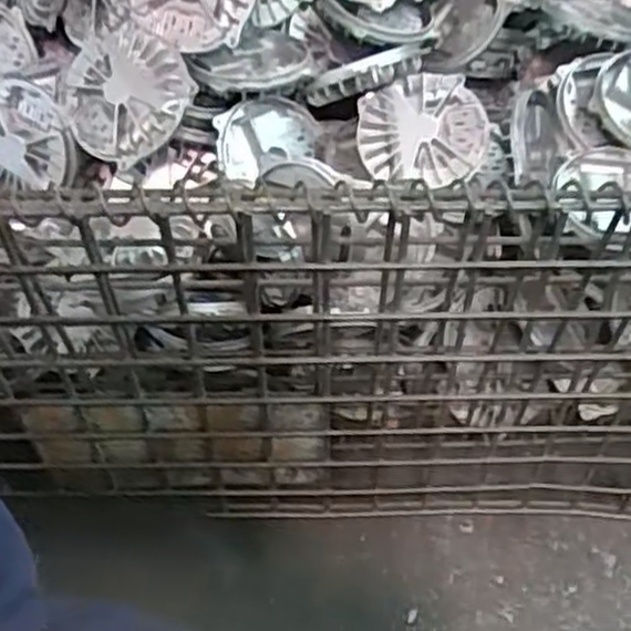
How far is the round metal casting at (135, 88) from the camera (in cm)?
66.5
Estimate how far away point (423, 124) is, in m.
0.650
